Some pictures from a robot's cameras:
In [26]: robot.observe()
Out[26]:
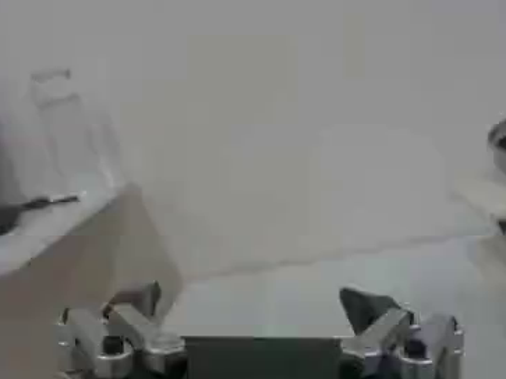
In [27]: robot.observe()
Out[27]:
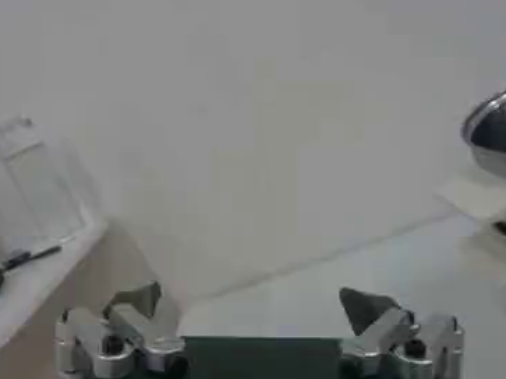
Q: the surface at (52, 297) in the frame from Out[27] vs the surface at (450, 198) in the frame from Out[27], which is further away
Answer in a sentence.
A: Of the surface at (52, 297) in the frame from Out[27] and the surface at (450, 198) in the frame from Out[27], the one farther from the camera is the surface at (52, 297) in the frame from Out[27].
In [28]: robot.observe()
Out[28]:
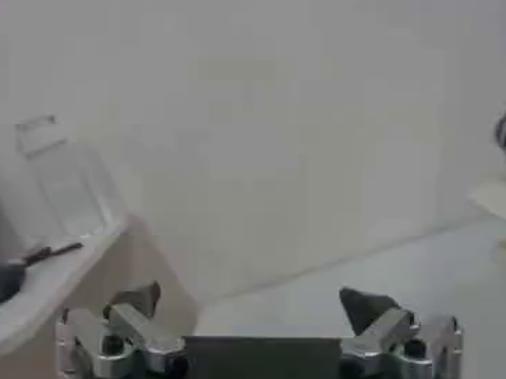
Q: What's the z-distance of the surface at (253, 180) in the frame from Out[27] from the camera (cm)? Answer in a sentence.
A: The distance from the camera to the surface at (253, 180) in the frame from Out[27] is 75.9cm.
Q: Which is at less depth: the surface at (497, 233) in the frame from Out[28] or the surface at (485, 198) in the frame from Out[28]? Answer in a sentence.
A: Of the two, the surface at (497, 233) in the frame from Out[28] and the surface at (485, 198) in the frame from Out[28], the one nearest the camera is the surface at (485, 198) in the frame from Out[28].
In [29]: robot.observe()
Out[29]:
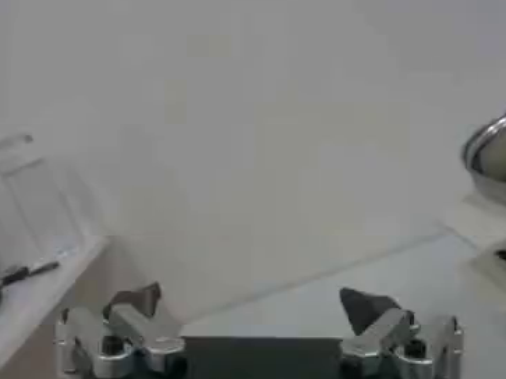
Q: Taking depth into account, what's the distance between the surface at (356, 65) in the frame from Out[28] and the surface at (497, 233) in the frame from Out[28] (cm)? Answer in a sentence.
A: The straight-line distance between the surface at (356, 65) in the frame from Out[28] and the surface at (497, 233) in the frame from Out[28] is 32.0cm.
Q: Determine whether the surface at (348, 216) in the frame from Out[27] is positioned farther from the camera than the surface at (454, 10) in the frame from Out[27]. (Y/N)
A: Y
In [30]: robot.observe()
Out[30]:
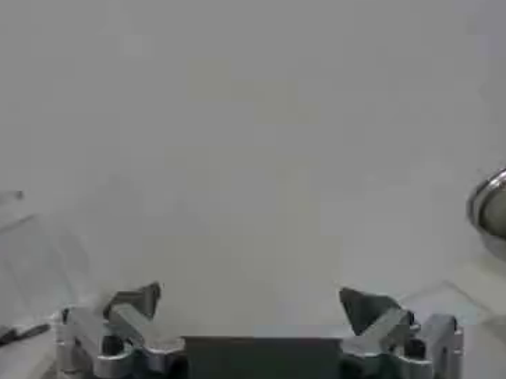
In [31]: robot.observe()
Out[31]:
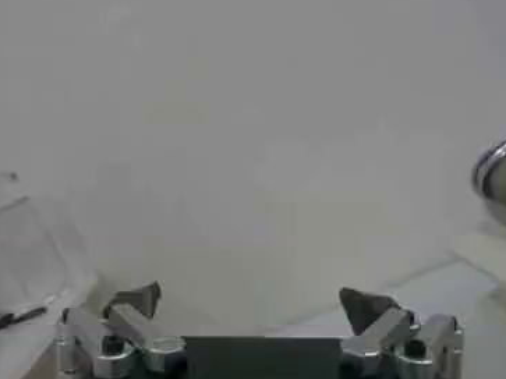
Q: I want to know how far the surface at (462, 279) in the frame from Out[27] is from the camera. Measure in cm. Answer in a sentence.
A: The depth of the surface at (462, 279) in the frame from Out[27] is 59.9cm.
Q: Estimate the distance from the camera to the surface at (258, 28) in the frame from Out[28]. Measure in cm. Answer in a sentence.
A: The camera depth at the surface at (258, 28) in the frame from Out[28] is 68.7cm.
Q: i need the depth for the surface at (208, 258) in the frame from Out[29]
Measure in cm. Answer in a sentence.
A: The surface at (208, 258) in the frame from Out[29] appears at a camera distance of 79.9cm.
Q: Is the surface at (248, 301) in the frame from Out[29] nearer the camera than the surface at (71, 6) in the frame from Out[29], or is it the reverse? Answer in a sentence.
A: In the comparison between the surface at (248, 301) in the frame from Out[29] and the surface at (71, 6) in the frame from Out[29], the closer to the camera is the surface at (71, 6) in the frame from Out[29].
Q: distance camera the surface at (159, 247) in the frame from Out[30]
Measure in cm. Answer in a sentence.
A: In camera coordinates, the surface at (159, 247) in the frame from Out[30] has a depth of 74.8cm.
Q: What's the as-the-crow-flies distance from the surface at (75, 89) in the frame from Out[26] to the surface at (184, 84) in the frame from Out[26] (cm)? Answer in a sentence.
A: Measured in 3D, the distance from the surface at (75, 89) in the frame from Out[26] to the surface at (184, 84) in the frame from Out[26] is 17.4cm.
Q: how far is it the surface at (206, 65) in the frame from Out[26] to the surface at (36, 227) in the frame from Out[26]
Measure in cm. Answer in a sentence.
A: distance from the surface at (206, 65) in the frame from Out[26] to the surface at (36, 227) in the frame from Out[26] is roughly 36.0cm
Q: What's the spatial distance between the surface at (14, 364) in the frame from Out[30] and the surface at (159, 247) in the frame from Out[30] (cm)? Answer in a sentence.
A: The real-world distance between the surface at (14, 364) in the frame from Out[30] and the surface at (159, 247) in the frame from Out[30] is approximately 26.4cm.
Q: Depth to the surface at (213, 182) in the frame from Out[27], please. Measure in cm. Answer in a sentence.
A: As far as I can tell, the surface at (213, 182) in the frame from Out[27] is 76.4cm from the camera.
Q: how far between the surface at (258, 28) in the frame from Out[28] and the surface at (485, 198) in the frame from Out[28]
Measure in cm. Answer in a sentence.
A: The estimated distance from the surface at (485, 198) in the frame from Out[28] to the surface at (258, 28) in the frame from Out[28] is 43.9cm.
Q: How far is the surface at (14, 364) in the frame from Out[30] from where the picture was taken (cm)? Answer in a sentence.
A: The camera depth at the surface at (14, 364) in the frame from Out[30] is 57.6cm.
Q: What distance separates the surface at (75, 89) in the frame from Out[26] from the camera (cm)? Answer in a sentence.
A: From the lens, the surface at (75, 89) in the frame from Out[26] is about 71.5cm away.
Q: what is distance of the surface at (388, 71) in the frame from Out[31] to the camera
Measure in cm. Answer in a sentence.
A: The distance between the lens and the surface at (388, 71) in the frame from Out[31] is 67.0cm.
